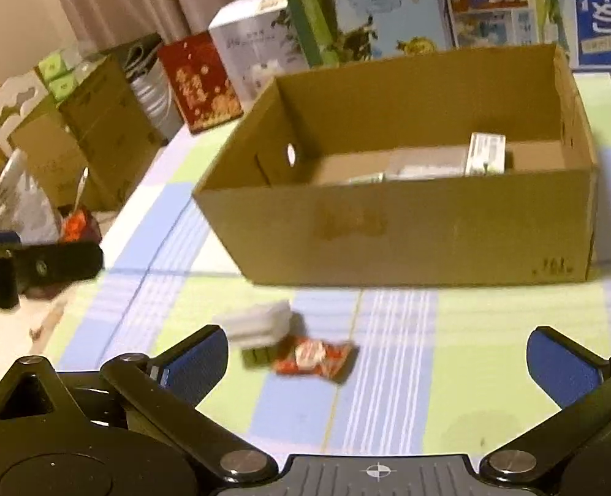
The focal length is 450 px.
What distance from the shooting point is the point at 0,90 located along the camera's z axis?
126.2 centimetres

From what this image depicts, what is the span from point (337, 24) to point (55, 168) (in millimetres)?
1015

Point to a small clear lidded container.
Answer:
[257,324]

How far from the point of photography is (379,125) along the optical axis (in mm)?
526

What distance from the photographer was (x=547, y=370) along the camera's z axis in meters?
0.10

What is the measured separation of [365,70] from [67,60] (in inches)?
49.77

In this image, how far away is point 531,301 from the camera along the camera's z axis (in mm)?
349

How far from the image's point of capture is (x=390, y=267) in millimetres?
390

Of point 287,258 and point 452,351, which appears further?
point 287,258

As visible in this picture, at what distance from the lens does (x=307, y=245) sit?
40.0 cm

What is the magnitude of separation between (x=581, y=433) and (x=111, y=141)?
57.23 inches

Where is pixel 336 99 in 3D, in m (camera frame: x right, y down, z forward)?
(0.034, -0.172, 0.514)

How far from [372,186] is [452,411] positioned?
6.94 inches

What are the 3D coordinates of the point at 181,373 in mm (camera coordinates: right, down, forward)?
(-29, 29, 102)

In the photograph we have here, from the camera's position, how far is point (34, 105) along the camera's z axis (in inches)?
53.82

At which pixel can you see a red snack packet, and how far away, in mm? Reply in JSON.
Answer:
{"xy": [315, 357], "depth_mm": 373}

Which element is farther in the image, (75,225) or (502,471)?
(75,225)

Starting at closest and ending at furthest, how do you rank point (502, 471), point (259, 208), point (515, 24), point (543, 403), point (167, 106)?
point (502, 471), point (543, 403), point (259, 208), point (515, 24), point (167, 106)

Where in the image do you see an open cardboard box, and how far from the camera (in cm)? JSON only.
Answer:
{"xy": [410, 231], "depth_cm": 34.8}

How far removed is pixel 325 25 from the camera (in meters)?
0.57
